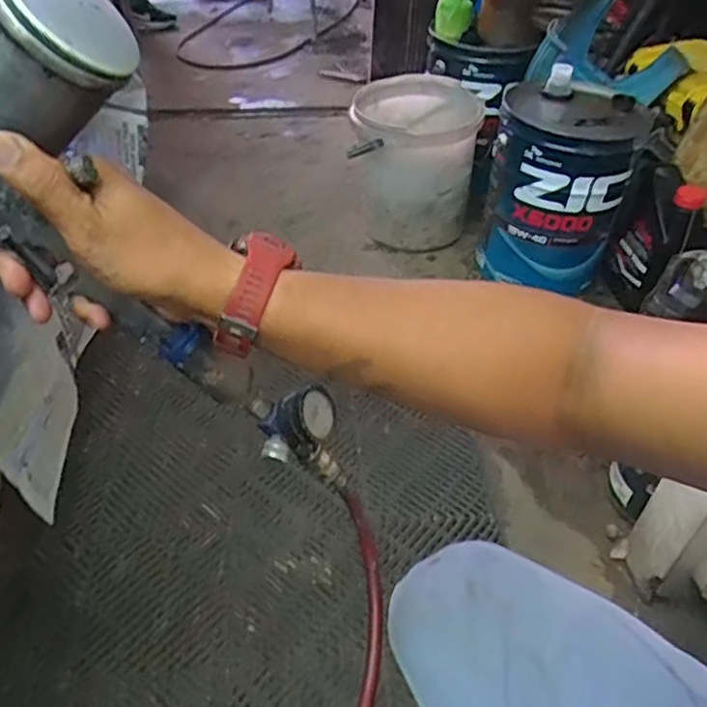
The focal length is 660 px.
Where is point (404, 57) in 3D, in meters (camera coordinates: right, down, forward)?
(0.162, -0.948, 2.109)

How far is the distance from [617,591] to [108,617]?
0.72 metres

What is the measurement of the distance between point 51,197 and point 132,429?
83.6 cm

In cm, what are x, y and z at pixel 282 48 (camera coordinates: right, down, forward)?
(-28.7, -123.1, 266.1)

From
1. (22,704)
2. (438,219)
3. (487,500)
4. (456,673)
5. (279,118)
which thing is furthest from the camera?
(279,118)

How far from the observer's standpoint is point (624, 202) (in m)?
1.30

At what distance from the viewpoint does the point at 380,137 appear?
139.5 centimetres

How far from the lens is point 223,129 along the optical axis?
1.96 metres

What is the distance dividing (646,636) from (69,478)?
861mm

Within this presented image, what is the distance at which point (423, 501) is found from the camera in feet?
3.46

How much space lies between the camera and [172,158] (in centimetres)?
190.5

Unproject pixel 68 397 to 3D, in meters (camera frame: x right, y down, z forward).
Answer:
(-0.437, 0.067, 1.008)

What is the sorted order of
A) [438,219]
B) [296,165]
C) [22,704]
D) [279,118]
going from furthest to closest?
1. [279,118]
2. [296,165]
3. [438,219]
4. [22,704]

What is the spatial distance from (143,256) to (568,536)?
88.5 cm

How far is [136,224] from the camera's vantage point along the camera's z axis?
35.5 centimetres

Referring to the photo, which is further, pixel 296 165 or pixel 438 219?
pixel 296 165

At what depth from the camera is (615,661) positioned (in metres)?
0.44

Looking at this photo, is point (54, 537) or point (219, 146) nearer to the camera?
point (54, 537)

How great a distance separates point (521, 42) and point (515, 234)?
0.51 m

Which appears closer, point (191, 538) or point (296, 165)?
point (191, 538)

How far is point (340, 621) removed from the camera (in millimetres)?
896

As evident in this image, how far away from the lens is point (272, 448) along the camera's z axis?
482 millimetres

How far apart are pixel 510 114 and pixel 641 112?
0.27m
